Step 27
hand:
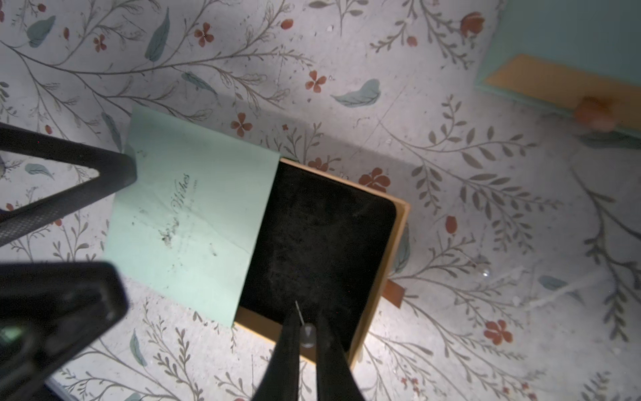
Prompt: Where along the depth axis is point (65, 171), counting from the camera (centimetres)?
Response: 18.0 cm

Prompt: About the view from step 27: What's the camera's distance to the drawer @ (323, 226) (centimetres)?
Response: 12.3 cm

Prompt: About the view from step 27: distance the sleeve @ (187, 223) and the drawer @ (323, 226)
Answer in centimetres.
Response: 7.1 cm

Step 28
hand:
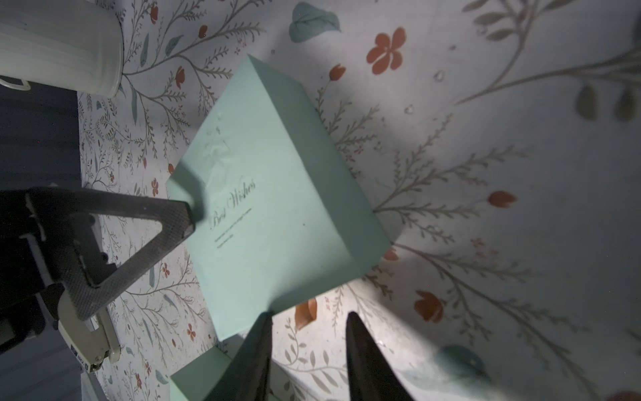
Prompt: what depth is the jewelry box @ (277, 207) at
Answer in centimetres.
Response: 8.4 cm

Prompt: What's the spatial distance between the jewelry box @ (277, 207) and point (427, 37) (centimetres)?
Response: 8.4 cm

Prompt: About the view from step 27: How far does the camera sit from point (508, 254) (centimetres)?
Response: 12.5 cm

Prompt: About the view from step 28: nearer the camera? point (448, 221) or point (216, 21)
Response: point (448, 221)

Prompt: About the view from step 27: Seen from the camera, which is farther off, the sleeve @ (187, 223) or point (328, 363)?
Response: the sleeve @ (187, 223)

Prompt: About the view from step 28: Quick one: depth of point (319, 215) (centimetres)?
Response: 7.5 cm

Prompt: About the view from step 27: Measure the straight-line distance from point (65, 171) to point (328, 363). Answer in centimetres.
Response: 24.1 cm

